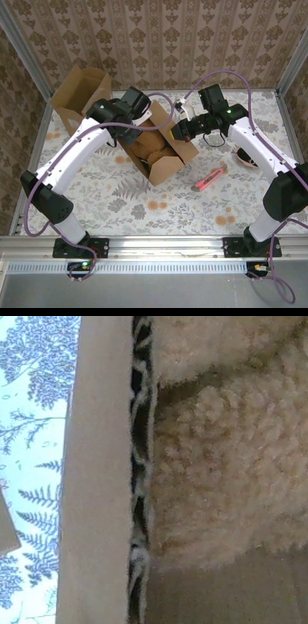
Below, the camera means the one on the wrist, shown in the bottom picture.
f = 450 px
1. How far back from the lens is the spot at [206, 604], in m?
0.171
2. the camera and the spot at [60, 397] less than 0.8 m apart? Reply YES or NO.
YES.
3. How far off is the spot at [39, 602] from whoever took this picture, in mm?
391
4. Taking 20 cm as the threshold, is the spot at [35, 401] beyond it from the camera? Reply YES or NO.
YES.
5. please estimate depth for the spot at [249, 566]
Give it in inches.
7.7
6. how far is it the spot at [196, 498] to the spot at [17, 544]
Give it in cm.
30.8
